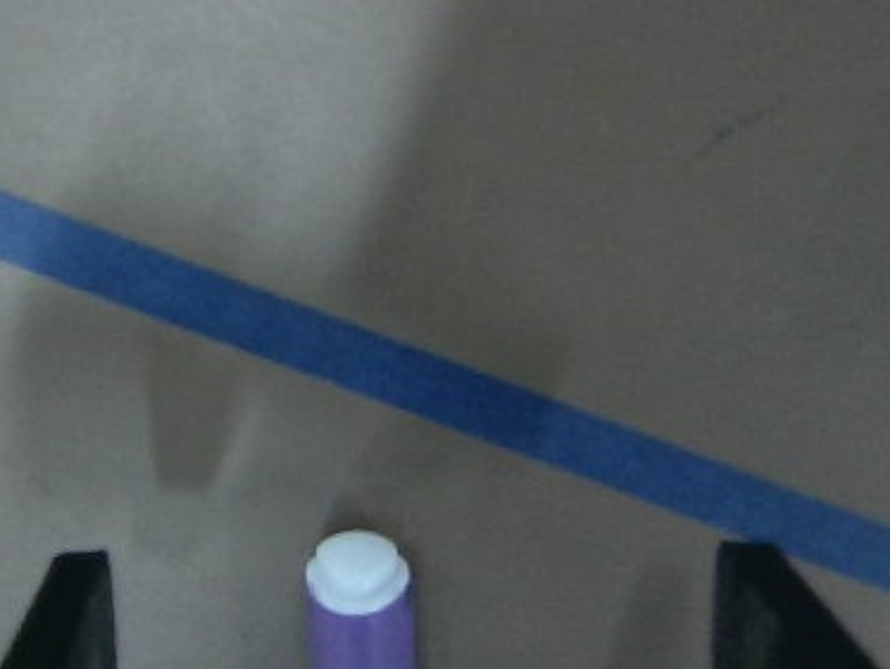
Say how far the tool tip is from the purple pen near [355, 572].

About 0.8 centimeters.

